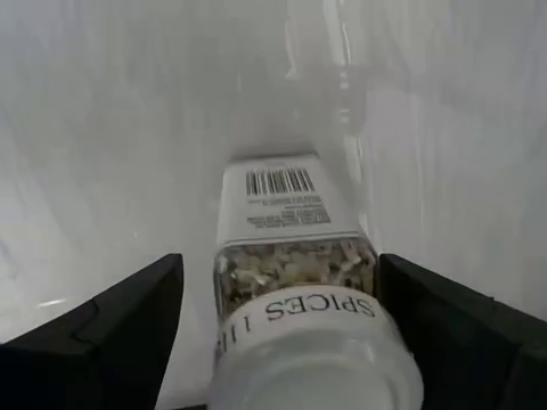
Of the two, pixel x=114, y=230 and the white lid @ x=317, y=370, which is closest to the camera? Answer: The white lid @ x=317, y=370.
Of the two, pixel x=213, y=326 and pixel x=471, y=142, which is closest to the camera? Answer: Pixel x=471, y=142.
Of the two, pixel x=9, y=93 and pixel x=90, y=212, which is closest to the camera? Answer: Pixel x=9, y=93.
Where along the depth axis is pixel x=431, y=87, counting from the camera? Answer: About 15.4 cm.
What's the distance to pixel x=75, y=170 from the camera position? Answer: About 15.6 cm.
Length of the straight line joining pixel x=114, y=230 and the white lid @ x=317, y=370? Answer: About 13.2 cm.
